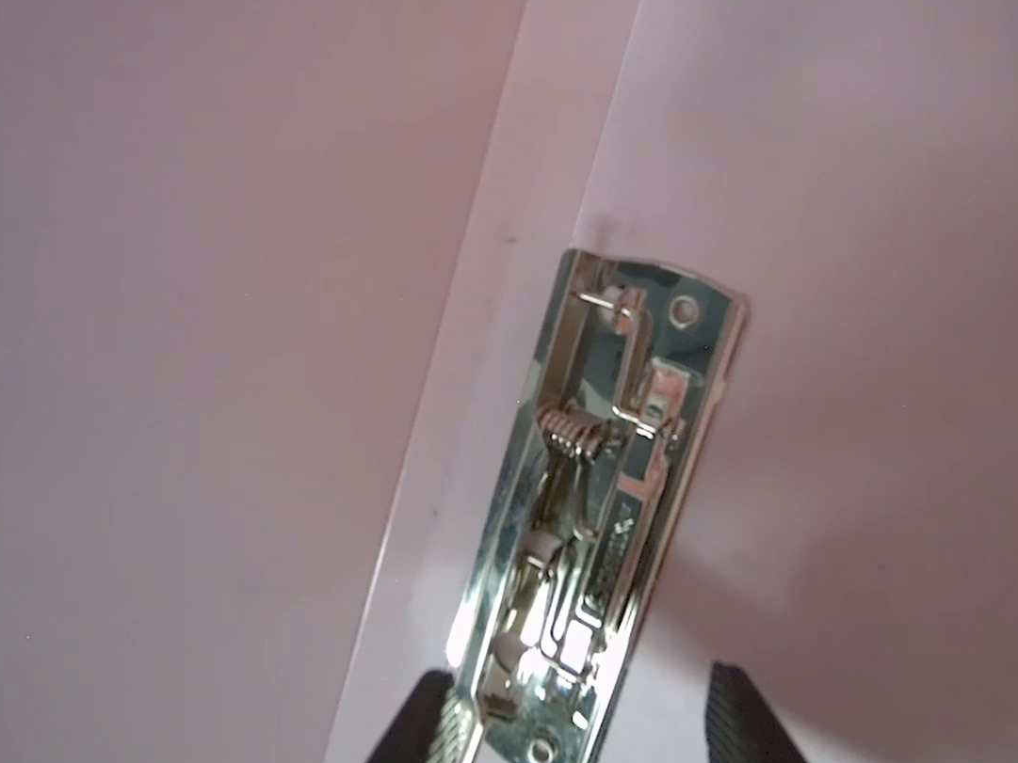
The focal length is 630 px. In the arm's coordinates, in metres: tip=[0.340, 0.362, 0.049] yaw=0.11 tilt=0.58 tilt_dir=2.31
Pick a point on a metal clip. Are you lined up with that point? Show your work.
Metal clip: pixel (640, 327)
Spot straight below the gripper: (610, 640)
Offset right in the picture ≈ 0.005 m
Offset up in the picture ≈ 0.054 m
Picture right, in the arm's axes = (cos(yaw), sin(yaw)) = (cos(0.11), sin(0.11)) = (0.994, 0.110)
Picture up, in the arm's axes = (-sin(yaw), cos(yaw)) = (-0.110, 0.994)
Move = offset right × picture right + offset up × picture up = 0.005 × (0.994, 0.110) + 0.054 × (-0.110, 0.994) = (-0.001, 0.054) m
New position = tip + move = (0.340, 0.362) + (-0.001, 0.054) = (0.339, 0.416) m
Distance to move = √((-0.001)² + 0.054²) = 0.054 m
Lined up (within 0.02 m)? 0.054 ≥ 0.02, so no
